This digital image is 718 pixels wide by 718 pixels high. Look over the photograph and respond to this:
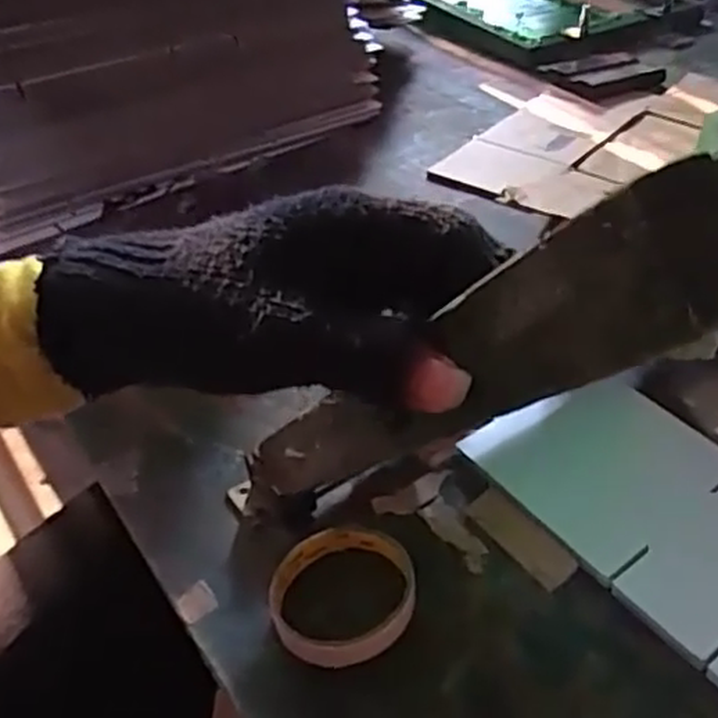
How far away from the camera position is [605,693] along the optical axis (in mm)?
446

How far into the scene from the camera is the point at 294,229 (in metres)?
0.291

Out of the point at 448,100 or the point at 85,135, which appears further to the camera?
the point at 448,100

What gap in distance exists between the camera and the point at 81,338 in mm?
309

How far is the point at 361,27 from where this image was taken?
100.1 cm

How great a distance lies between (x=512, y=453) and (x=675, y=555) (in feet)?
0.430

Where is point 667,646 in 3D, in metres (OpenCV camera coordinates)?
(0.176, 0.164, 0.457)

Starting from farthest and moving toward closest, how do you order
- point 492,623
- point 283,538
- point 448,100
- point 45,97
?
point 448,100 → point 45,97 → point 283,538 → point 492,623

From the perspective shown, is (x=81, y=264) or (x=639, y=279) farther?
(x=81, y=264)

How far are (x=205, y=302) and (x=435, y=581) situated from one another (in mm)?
289

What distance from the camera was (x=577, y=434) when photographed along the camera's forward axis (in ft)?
1.914

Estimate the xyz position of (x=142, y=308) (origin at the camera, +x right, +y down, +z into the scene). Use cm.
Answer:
(-7.0, -1.8, 29.5)

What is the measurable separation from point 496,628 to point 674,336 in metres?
0.344

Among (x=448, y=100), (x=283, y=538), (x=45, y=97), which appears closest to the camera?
(x=283, y=538)

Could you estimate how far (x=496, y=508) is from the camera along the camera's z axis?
1.790 feet

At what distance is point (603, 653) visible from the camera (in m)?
0.463

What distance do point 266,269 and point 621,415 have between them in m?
0.388

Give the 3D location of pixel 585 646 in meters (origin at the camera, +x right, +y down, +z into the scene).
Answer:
(0.131, 0.164, 0.468)

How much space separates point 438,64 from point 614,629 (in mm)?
968

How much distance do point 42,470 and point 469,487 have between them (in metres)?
1.014

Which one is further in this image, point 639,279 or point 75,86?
point 75,86

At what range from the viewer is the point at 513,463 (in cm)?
56.6

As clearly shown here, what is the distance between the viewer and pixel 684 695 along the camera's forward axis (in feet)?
1.435
